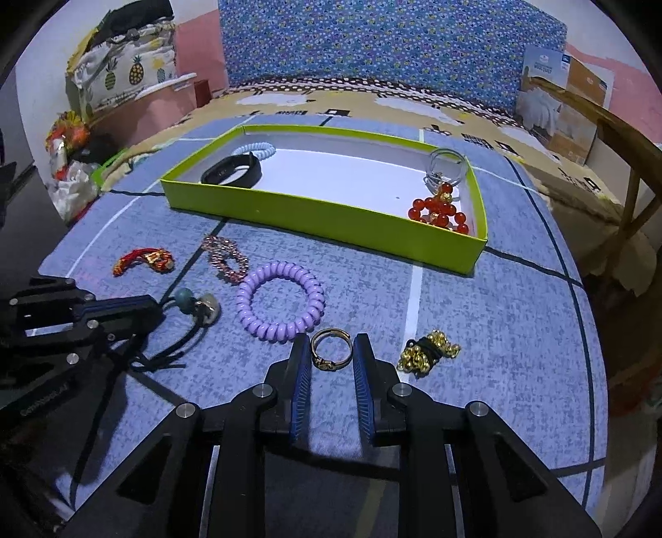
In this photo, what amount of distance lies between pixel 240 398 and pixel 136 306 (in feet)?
0.33

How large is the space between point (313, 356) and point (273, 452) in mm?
53

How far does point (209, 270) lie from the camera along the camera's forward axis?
0.16 m

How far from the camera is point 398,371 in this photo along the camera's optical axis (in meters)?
0.12

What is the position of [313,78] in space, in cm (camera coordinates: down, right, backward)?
(-108.1, -8.6, -107.0)

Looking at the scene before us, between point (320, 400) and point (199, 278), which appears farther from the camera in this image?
point (199, 278)

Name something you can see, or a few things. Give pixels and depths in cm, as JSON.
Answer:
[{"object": "blue mat", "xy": [497, 331], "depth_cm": 13.1}, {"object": "black wristband", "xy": [232, 170], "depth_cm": 24.5}]

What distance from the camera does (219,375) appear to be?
117 mm

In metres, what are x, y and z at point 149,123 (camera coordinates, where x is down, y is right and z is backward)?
(-0.649, -0.755, -0.717)

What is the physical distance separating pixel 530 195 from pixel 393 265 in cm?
25.8

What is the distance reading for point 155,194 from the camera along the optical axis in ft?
0.77

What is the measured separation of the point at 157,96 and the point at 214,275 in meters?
1.09

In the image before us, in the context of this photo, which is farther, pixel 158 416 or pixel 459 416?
pixel 158 416

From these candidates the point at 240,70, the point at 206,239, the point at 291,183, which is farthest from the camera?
the point at 240,70

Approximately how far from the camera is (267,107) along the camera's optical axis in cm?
69.9

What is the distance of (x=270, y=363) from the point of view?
12.3 cm

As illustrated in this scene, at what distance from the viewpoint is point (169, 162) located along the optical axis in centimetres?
29.4

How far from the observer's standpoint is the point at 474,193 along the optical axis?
0.18m
